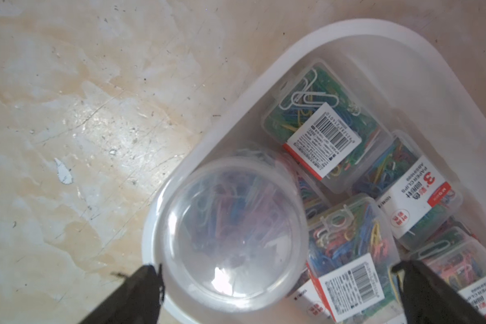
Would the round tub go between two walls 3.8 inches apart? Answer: Yes.
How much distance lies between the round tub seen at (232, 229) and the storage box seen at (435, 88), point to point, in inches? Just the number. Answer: 4.4
